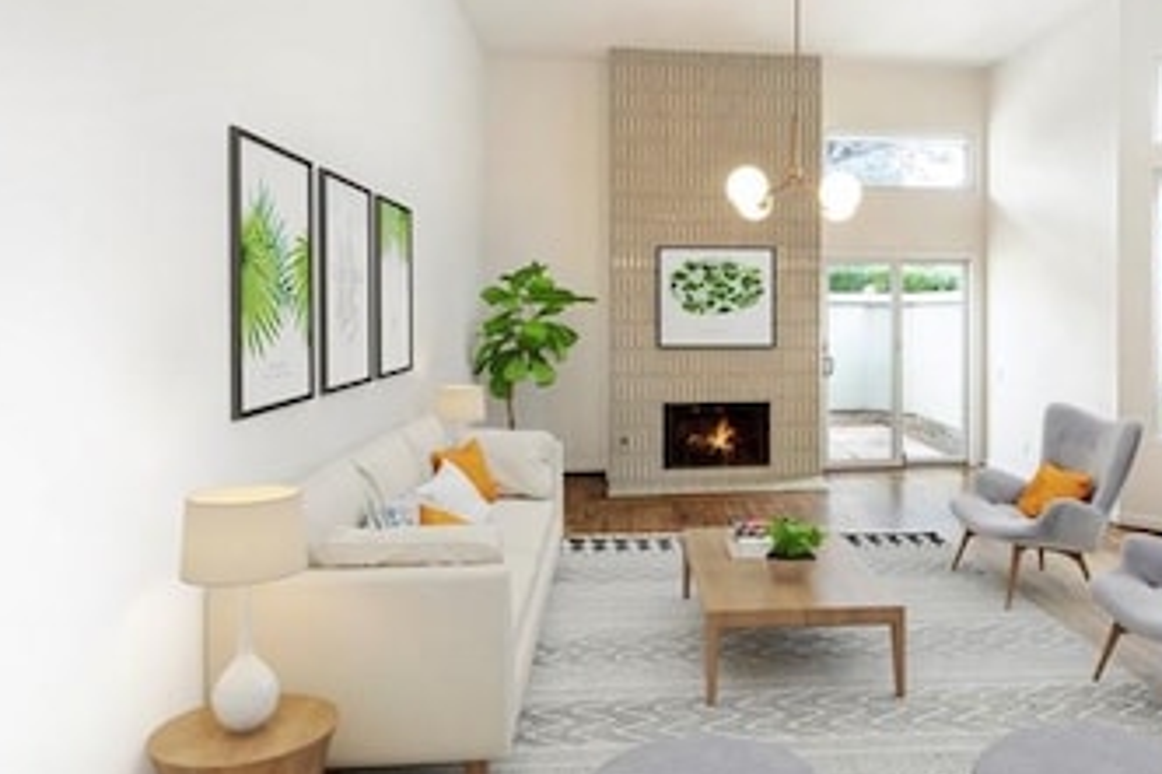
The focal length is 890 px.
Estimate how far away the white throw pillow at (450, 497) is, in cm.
380.1
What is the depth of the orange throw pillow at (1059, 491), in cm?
459.8
